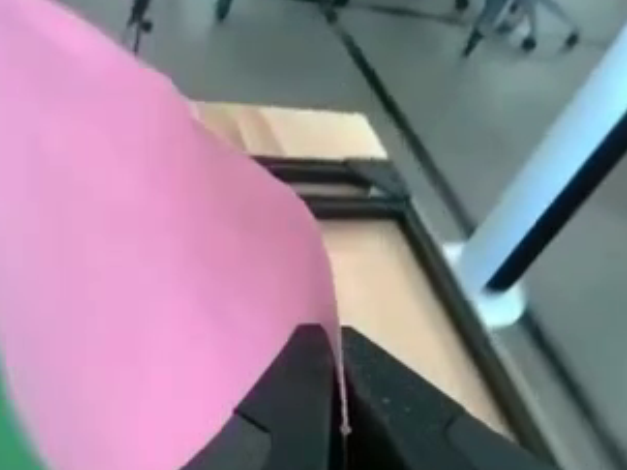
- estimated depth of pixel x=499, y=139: 2.76 m
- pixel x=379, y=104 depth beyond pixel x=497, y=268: 0.88 m
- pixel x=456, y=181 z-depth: 2.44 m
